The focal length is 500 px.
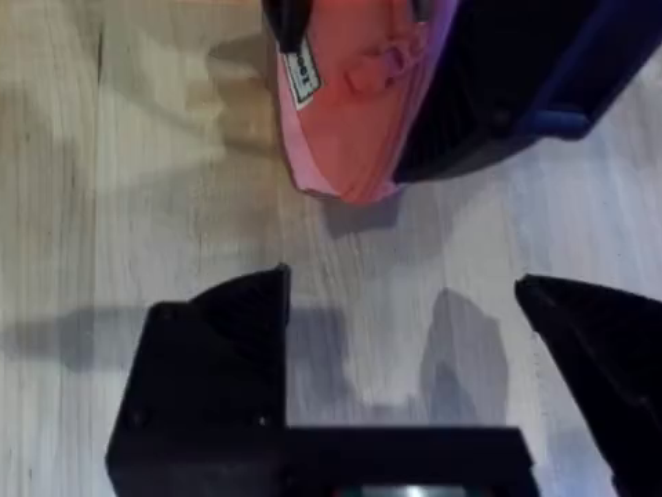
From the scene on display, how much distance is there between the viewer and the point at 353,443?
0.321 feet

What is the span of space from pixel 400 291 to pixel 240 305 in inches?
5.23

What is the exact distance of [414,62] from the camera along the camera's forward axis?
195 millimetres

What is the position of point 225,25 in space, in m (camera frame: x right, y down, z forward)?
(-0.060, -0.127, 0.284)

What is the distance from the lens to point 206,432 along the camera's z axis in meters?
0.11

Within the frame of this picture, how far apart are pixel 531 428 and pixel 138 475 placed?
8.79 inches

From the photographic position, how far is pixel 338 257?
0.27m

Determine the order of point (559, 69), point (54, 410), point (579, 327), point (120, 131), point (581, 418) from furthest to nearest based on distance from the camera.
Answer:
point (581, 418)
point (120, 131)
point (54, 410)
point (579, 327)
point (559, 69)

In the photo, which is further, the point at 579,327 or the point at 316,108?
the point at 316,108

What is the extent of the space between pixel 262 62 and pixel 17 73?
0.13m

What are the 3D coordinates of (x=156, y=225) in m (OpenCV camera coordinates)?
(-0.089, -0.012, 0.250)

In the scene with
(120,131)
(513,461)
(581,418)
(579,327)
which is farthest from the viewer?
(581,418)

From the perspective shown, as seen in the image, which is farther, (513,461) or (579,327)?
(579,327)

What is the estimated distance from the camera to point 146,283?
24.2 cm

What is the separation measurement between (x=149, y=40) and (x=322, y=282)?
16.3cm

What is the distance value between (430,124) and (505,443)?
0.11m

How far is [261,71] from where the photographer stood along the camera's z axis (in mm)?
283

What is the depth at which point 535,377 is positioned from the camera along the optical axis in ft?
0.91

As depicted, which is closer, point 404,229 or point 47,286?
point 47,286

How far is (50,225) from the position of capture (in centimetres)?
23.8

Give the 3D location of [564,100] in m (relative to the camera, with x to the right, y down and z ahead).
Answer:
(0.065, -0.042, 0.147)

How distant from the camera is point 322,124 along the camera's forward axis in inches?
9.34
